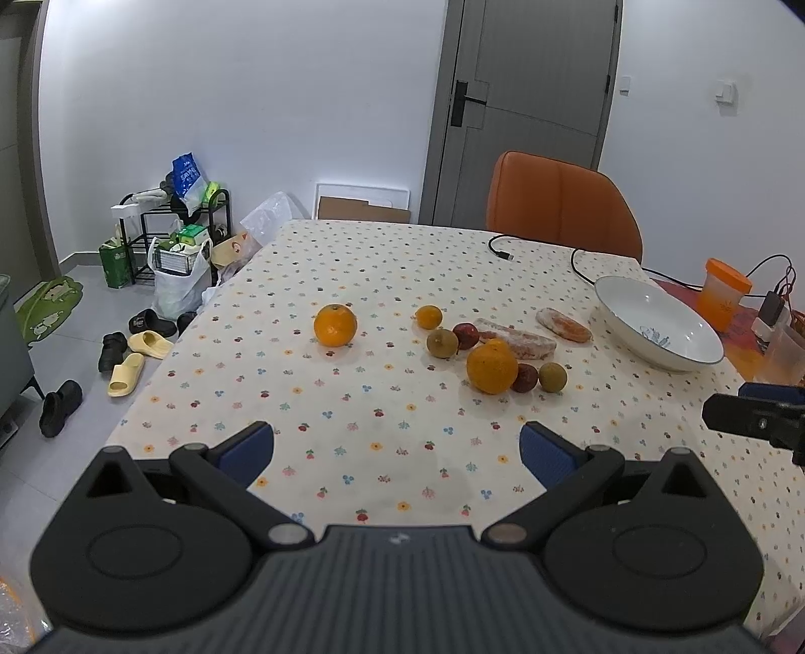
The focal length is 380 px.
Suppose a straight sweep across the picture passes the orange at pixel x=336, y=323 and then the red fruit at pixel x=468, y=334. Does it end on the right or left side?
right
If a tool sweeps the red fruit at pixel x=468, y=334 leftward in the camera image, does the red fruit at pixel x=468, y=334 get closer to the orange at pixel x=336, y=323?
yes
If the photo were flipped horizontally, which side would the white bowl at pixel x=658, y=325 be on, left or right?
left
